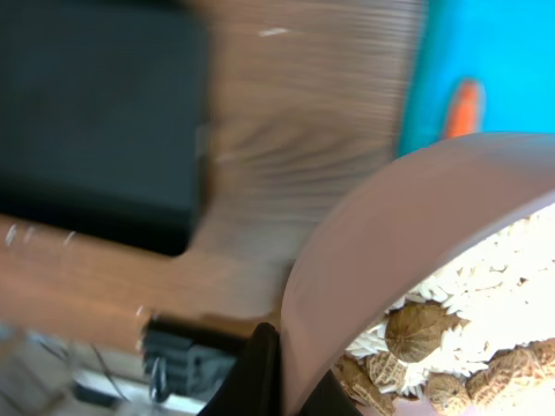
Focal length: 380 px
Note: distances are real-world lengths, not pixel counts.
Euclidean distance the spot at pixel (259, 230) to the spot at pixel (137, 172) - 116 millimetres
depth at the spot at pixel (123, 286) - 371 millimetres
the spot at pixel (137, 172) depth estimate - 321 millimetres
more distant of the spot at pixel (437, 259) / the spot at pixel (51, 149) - The spot at pixel (51, 149)
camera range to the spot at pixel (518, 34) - 225 millimetres
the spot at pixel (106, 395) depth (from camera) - 1849 millimetres
